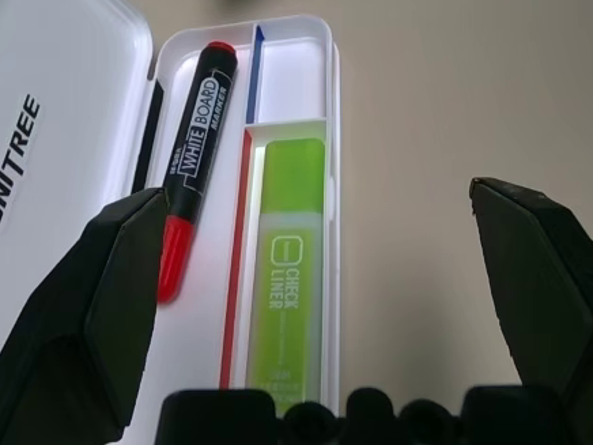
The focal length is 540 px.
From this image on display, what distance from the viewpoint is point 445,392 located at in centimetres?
18.2

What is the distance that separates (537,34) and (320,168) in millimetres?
117

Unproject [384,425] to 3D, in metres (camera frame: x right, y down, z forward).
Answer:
(0.010, 0.023, 0.064)

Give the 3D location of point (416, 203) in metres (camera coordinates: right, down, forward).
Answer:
(0.047, -0.008, 0.212)

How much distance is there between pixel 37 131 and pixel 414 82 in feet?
0.515

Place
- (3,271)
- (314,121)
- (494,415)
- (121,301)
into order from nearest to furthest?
(494,415) < (121,301) < (3,271) < (314,121)

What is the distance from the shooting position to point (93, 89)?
0.222 meters

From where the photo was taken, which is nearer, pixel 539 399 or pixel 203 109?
pixel 539 399

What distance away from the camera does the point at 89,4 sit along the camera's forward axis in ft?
0.736

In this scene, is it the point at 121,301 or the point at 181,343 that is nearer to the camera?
the point at 121,301

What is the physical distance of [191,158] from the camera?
220 millimetres

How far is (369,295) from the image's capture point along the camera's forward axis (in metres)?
0.200

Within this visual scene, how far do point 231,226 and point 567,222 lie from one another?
0.141 metres

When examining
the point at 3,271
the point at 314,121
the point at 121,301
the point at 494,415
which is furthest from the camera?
the point at 314,121

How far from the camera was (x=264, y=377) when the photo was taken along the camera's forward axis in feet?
0.598

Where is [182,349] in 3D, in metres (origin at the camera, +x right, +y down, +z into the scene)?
(-0.041, 0.046, 0.198)

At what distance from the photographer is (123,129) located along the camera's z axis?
9.10 inches

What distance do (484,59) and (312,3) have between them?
0.092m

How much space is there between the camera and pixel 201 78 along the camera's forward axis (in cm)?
23.6

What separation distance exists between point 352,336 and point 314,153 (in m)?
0.073

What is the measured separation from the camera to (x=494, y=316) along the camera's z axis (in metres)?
0.189

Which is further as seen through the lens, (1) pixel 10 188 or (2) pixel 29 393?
(1) pixel 10 188

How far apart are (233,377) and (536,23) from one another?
7.84 inches
